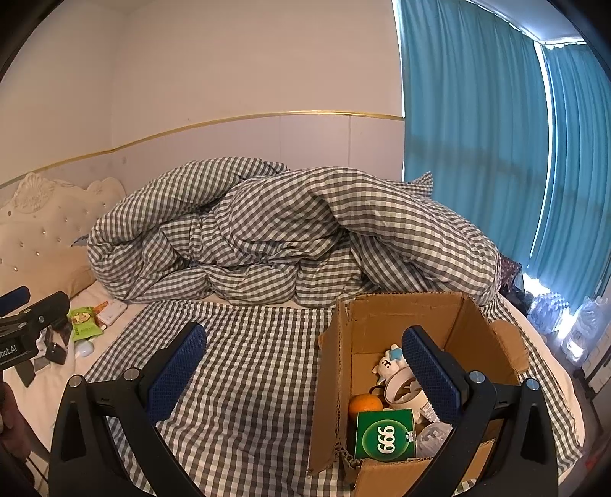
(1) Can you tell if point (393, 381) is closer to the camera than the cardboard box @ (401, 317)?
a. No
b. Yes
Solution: b
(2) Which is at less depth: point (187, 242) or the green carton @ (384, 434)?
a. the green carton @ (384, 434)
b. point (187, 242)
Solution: a
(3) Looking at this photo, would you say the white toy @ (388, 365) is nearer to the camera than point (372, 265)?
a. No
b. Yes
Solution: b
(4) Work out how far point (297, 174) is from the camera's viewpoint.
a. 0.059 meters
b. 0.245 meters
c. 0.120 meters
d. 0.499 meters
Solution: d
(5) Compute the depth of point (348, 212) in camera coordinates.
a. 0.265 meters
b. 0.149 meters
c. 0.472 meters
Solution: c
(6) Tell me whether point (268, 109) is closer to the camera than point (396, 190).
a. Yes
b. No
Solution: b
